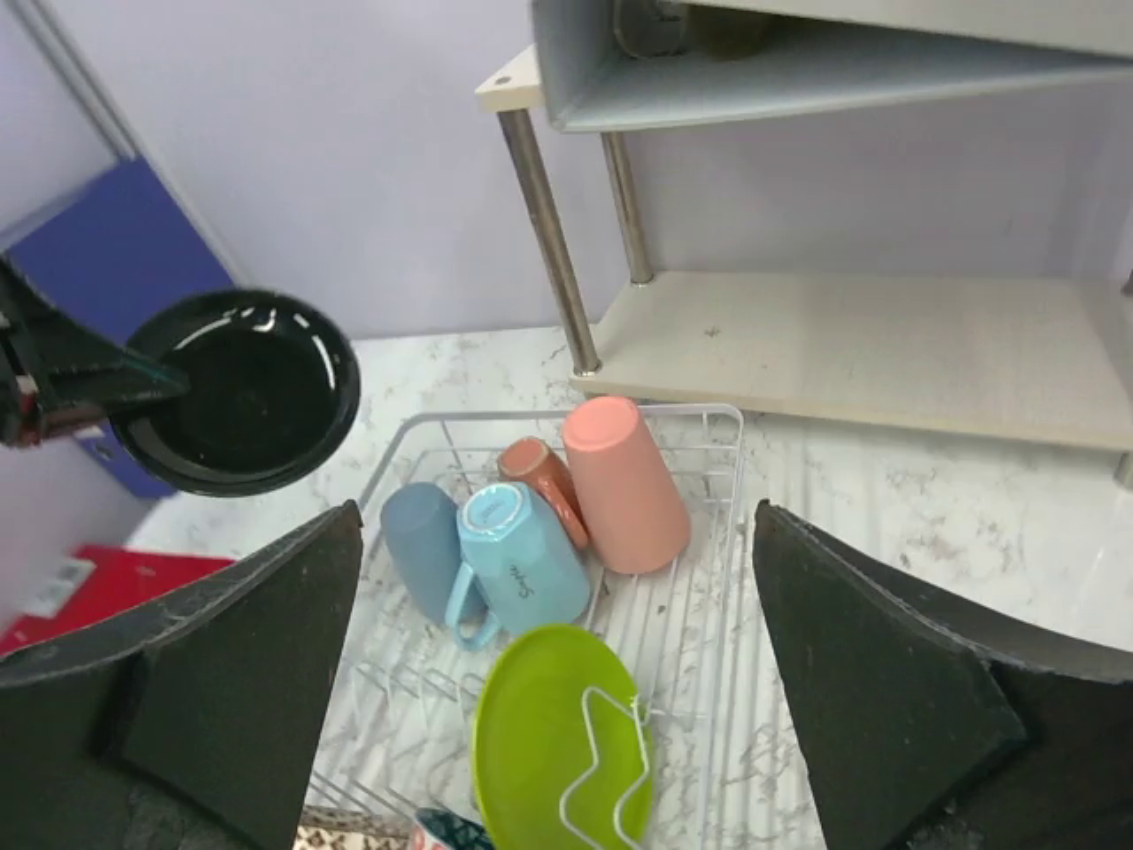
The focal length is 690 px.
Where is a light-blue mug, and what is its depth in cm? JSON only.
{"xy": [524, 567], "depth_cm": 49.2}
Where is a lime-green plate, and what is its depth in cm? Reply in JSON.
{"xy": [528, 735], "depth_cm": 40.6}
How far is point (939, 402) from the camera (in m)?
0.554
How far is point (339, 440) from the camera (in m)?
0.451
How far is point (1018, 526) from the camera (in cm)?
52.7
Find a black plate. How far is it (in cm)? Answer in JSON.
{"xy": [269, 408], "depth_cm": 46.4}
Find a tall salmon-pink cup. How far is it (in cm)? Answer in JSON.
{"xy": [634, 514], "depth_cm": 52.7}
